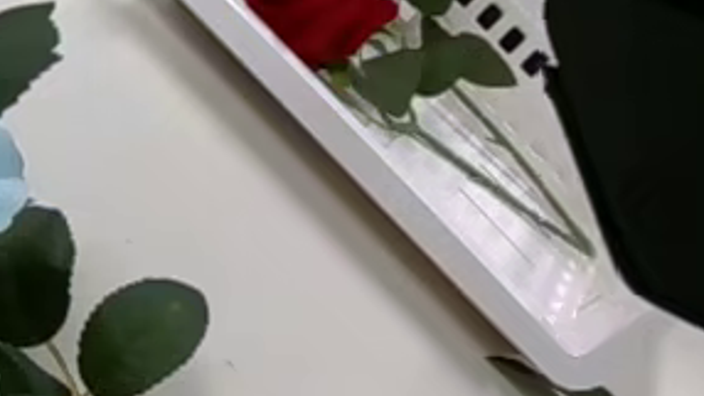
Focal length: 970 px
**Question:** How far is the green leaf at <141, 338> from where the picture was taken (cm)? No need to be exact. Tell me briefly.
**Answer:** Its depth is about 30 centimeters.

**Question:** Ignore everything else; how wide is the green leaf at <141, 338> (cm)? No need to be exact. Tell me briefly.
**Answer:** I'd put it at 4 centimeters.

